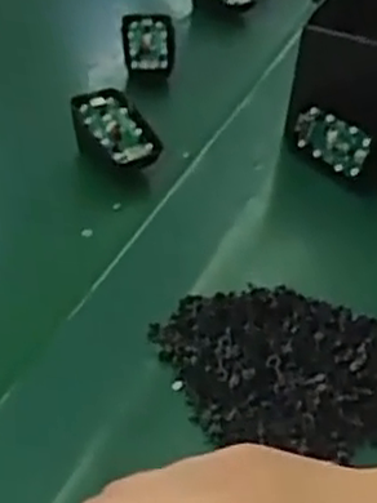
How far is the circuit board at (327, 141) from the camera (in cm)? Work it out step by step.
Endpoints: (295, 122), (366, 159)
Real size ≈ 5.7 cm
Size in pixels = √((366 - 295)² + (159 - 122)²) = 80 px
Focal length ≈ 880 px
Depth = focal length · real size / size in pixels = 880 · 5.7 / 80 = 62.7 cm
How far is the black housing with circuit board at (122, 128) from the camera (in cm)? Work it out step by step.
Endpoints: (76, 140), (160, 140)
Real size ≈ 6.0 cm
Size in pixels = 160 - 76 = 84 px
Depth = focal length · real size / size in pixels = 880 · 6.0 / 84 = 62.9 cm
